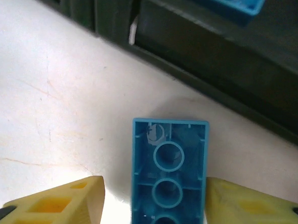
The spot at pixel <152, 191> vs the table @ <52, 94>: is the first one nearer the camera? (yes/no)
yes
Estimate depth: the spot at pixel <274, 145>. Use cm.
It's about 9.7 centimetres away.
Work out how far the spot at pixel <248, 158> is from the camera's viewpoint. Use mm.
Somewhere near 100 millimetres.
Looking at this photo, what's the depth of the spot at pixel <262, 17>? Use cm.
9.5 centimetres, roughly.
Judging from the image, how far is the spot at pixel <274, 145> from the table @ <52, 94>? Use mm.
Straight line: 123 millimetres.
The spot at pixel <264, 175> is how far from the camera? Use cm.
I'd say 9.9 centimetres.
